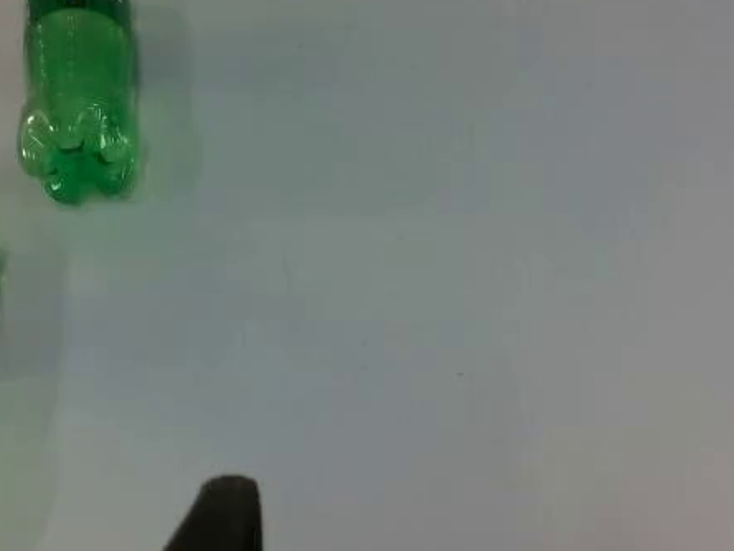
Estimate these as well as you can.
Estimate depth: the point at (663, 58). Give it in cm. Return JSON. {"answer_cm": 62.1}
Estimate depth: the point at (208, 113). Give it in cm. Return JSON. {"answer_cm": 58.6}
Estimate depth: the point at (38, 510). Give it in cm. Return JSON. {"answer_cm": 42.5}
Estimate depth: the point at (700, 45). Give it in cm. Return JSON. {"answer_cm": 62.9}
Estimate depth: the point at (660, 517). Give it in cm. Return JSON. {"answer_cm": 42.9}
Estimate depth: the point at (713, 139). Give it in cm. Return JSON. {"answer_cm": 57.6}
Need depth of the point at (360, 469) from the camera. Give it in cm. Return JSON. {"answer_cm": 44.0}
